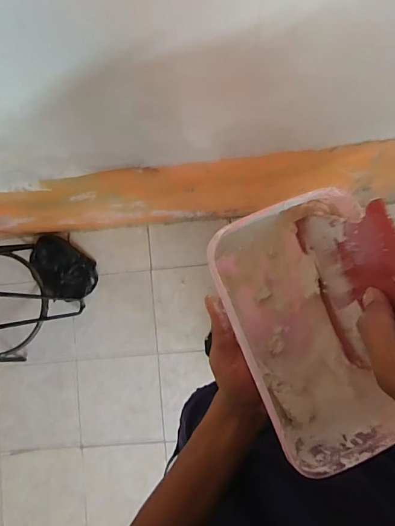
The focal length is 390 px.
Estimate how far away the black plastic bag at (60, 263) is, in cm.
143.9
